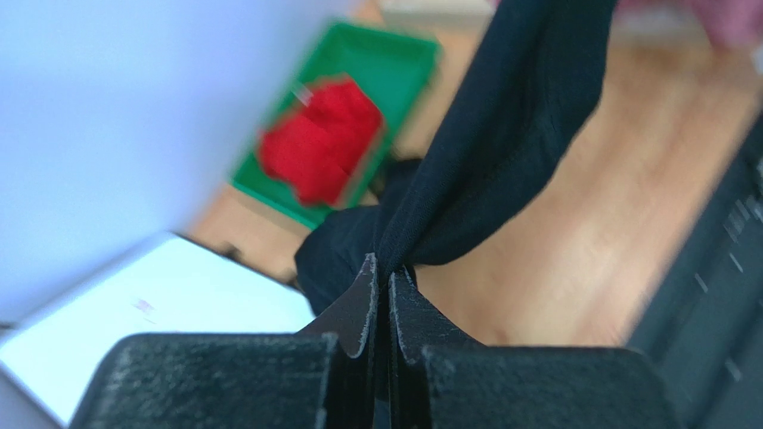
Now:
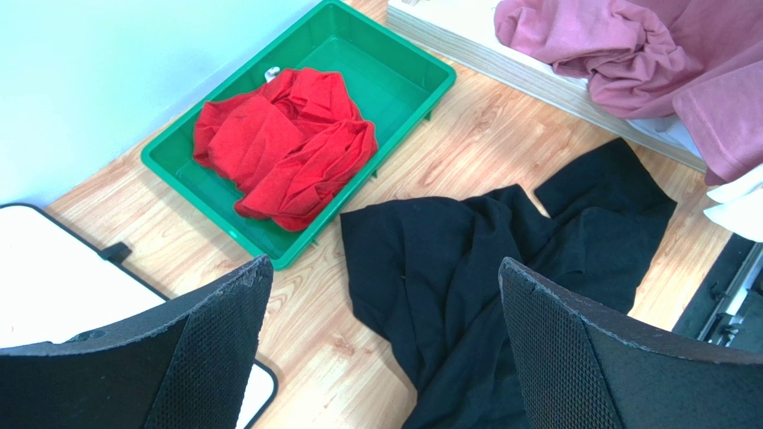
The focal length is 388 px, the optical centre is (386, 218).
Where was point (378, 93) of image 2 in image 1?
[390, 84]
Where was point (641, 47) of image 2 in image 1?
out of view
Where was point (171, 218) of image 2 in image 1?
[262, 223]
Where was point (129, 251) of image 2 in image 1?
[240, 252]
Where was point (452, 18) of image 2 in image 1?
out of view
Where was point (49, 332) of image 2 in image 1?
[204, 310]
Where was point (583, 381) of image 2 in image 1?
on the gripper
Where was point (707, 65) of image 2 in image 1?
out of view
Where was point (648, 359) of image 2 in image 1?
on the gripper
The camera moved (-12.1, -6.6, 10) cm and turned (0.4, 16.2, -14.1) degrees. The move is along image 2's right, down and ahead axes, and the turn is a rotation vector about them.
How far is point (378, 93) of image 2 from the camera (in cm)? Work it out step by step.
Same point in image 1: (390, 84)
Lens distortion: small
Without the rotation = (390, 84) rotated by (-0.4, -16.2, 14.1) degrees = (313, 75)
Shift in x = 313 - 378 = -65 px
Pixels from centre = 313 - 386 = -73 px
Depth = (focal length * move right - pixels from centre * move ahead) / shift = (388 * (-12.1) - (-73) * 10) / (-65) = (-4694.8 - (-730)) / (-65) = -3964.8 / (-65) = 61.0 cm
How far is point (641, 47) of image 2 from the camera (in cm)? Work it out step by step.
Same point in image 1: out of view, so can't triangulate
Depth: about 52.0 cm
